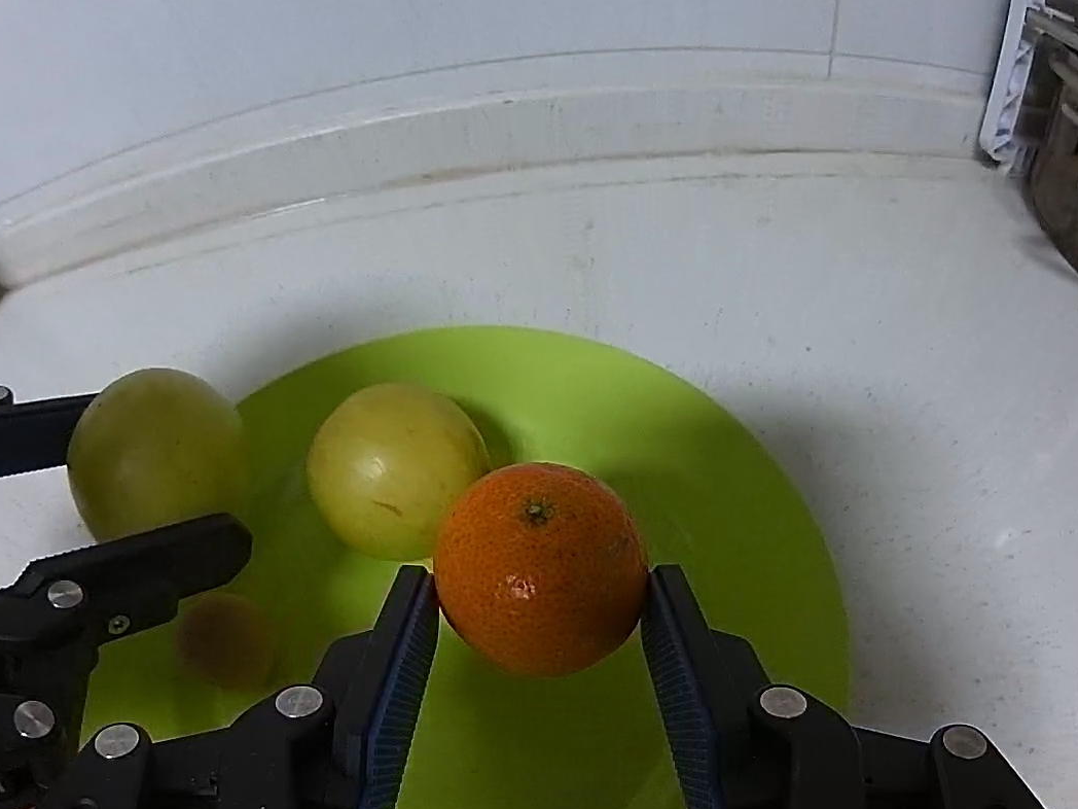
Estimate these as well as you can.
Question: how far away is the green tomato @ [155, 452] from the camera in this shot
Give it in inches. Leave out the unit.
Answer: 4.5

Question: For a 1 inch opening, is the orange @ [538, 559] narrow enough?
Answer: no

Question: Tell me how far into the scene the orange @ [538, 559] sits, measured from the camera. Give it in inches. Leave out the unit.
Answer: 4.1

